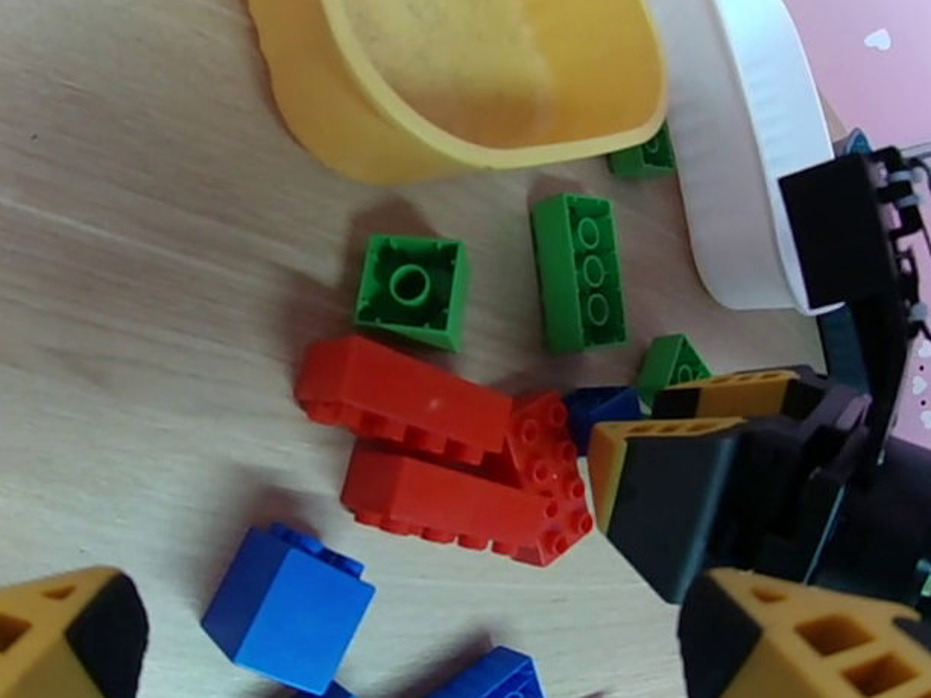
If a robot asked for the rightmost of the blue brick at (x=290, y=601) and the green lego at (x=573, y=226) picked the blue brick at (x=290, y=601), did it make a mistake? Answer in JSON.
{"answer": "yes"}
To slide the blue brick at (x=290, y=601) toward the green lego at (x=573, y=226), which way should I push it, right or left, from the camera's view? Answer in JSON.
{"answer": "right"}
Cropping in from just one edge, from which edge, bottom or top, would the blue brick at (x=290, y=601) survive longer than the green lego at (x=573, y=226)? Answer in JSON.
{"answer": "top"}
